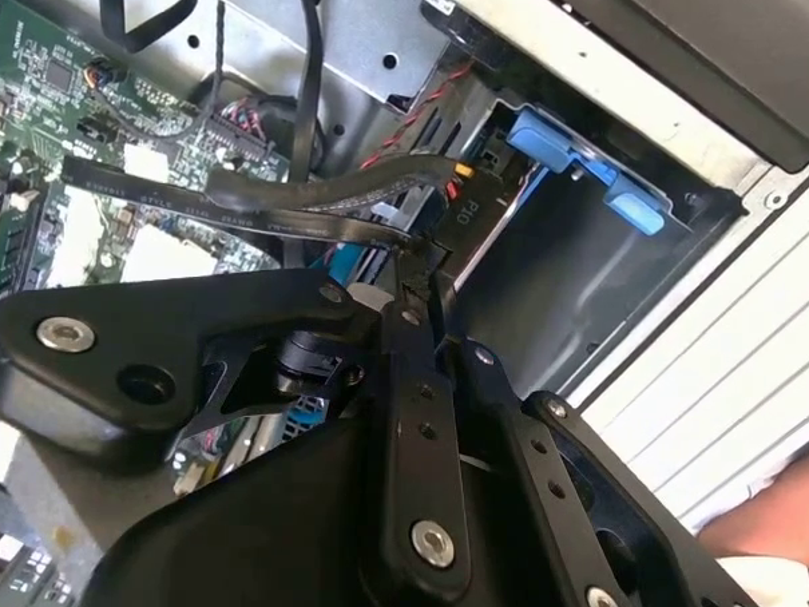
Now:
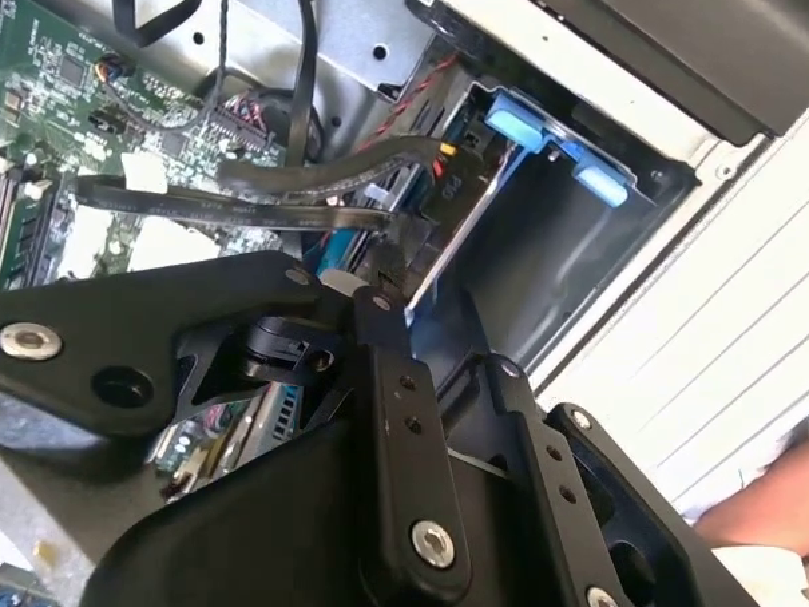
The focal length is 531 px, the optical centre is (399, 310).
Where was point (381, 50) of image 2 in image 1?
[391, 59]
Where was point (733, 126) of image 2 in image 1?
[786, 151]
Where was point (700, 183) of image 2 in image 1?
[746, 213]
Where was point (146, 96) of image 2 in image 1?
[138, 103]
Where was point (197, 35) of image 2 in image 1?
[192, 38]
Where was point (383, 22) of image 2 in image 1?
[392, 28]
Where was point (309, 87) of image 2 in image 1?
[314, 98]
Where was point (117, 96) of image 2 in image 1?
[107, 103]
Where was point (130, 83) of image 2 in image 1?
[121, 89]
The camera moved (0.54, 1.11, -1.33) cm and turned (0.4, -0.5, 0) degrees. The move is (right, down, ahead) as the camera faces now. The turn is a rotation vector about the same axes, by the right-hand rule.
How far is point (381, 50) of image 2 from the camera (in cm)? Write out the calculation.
Same point in image 1: (391, 59)
Lens distortion: small
Without the rotation = (391, 59) rotated by (-0.4, 0.5, 0) degrees = (396, 64)
Parallax in x = 396 − 381 = 15 px
Pixels from centre = 396 − 399 = -3 px
Depth = (focal length × move right − pixels from centre × move ahead) / parallax = (531 × 0.54 − (-3) × (-1.33)) / 15 = (286.74 − 3.99) / 15 = 282.75 / 15 = 18.9 cm
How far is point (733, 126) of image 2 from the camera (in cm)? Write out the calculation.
Same point in image 1: (786, 151)
Lens distortion: small
Without the rotation = (786, 151) rotated by (-0.4, 0.5, 0) degrees = (792, 154)
Parallax in x = 792 − 733 = 59 px
Pixels from centre = 792 − 399 = 393 px
Depth = (focal length × move right − pixels from centre × move ahead) / parallax = (531 × 0.54 − 393 × (-1.33)) / 59 = (286.74 − (-522.69)) / 59 = 809.43 / 59 = 13.7 cm
